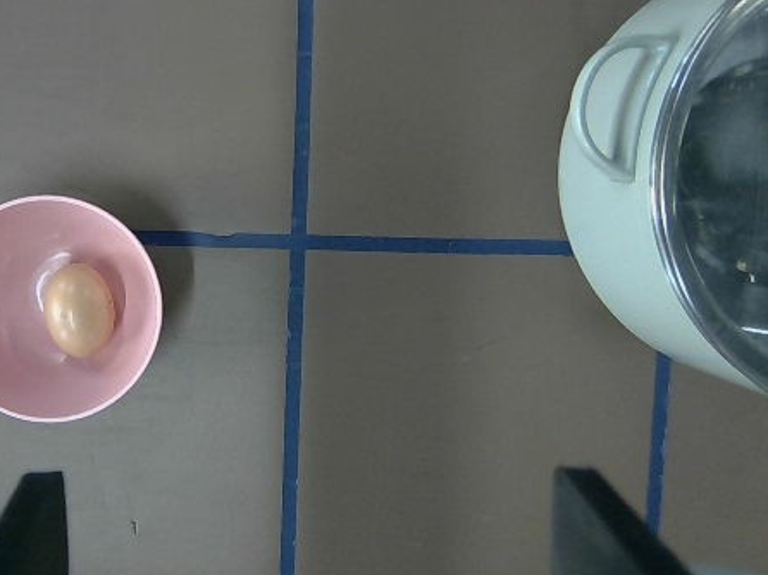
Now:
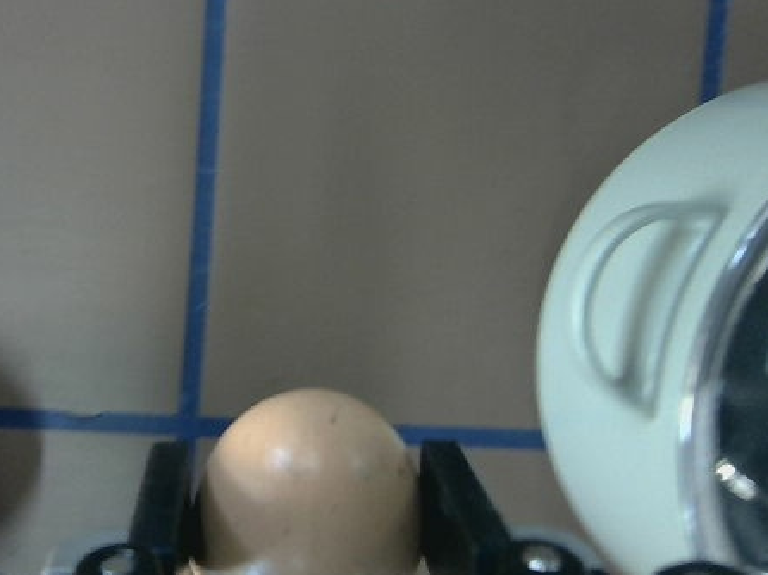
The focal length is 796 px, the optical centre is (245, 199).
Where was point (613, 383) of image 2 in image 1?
[607, 160]
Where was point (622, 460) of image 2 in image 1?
[614, 219]
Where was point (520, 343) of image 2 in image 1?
[545, 175]
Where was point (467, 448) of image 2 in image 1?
[511, 254]
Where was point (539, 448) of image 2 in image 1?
[566, 253]
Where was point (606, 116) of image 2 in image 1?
[606, 2]
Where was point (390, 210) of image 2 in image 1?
[443, 78]
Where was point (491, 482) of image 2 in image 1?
[525, 281]
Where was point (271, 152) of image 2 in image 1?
[354, 37]
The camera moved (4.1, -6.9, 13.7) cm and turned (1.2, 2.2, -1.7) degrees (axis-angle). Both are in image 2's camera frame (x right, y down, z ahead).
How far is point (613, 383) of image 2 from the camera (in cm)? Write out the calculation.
Same point in image 1: (607, 160)
Lens distortion: small
Corrected for the turn = (607, 160) rotated by (-1.2, -2.2, 1.7) degrees = (571, 187)
Shift in y = 187 - 383 = -196 px
Pixels from centre = 187 - 199 = -12 px
Depth = (focal length * move down - pixels from centre * move ahead) / shift = (796 * (-6.9) - (-12) * 13.7) / (-196) = (-5492.4 - (-164.4)) / (-196) = -5328 / (-196) = 27.2 cm
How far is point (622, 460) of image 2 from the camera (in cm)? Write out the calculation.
Same point in image 1: (614, 219)
Lens distortion: small
Corrected for the turn = (614, 219) rotated by (-1.2, -2.2, 1.7) degrees = (577, 246)
Shift in y = 246 - 460 = -214 px
Pixels from centre = 246 - 199 = 47 px
Depth = (focal length * move down - pixels from centre * move ahead) / shift = (796 * (-6.9) - 47 * 13.7) / (-214) = (-5492.4 - 643.9) / (-214) = -6136.3 / (-214) = 28.7 cm
